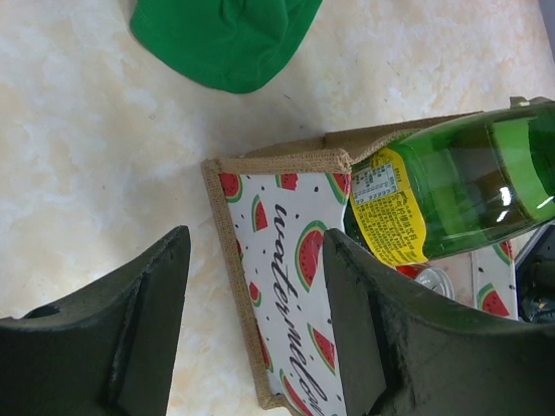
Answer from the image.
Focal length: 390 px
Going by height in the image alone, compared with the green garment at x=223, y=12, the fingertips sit lower.
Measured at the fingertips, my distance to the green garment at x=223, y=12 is 8.6 inches.
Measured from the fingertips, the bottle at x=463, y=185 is 3.9 inches away.
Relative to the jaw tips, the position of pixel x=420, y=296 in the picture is lower.
